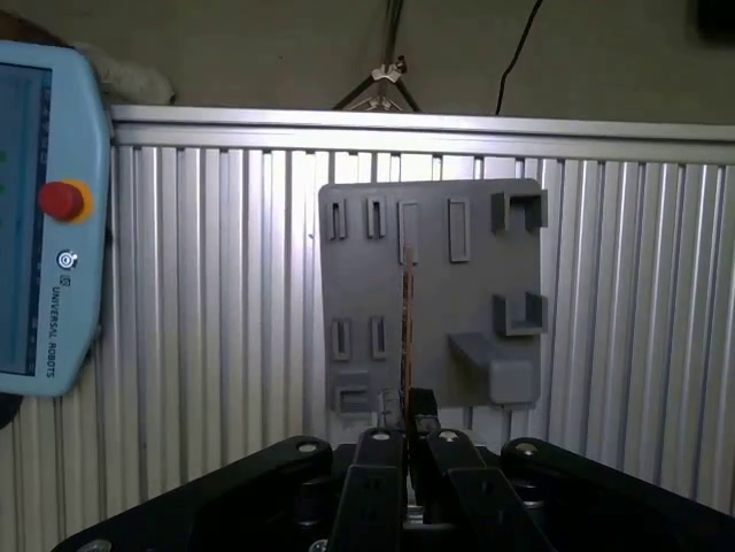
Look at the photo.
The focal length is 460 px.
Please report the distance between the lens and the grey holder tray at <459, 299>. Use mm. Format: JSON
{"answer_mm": 429}
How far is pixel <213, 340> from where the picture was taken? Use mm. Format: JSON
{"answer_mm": 430}
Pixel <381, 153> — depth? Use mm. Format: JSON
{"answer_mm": 423}
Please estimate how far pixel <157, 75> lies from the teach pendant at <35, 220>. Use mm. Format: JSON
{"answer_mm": 912}
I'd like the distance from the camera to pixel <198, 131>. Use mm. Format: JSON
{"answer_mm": 417}
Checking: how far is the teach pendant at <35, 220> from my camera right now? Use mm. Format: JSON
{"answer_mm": 379}
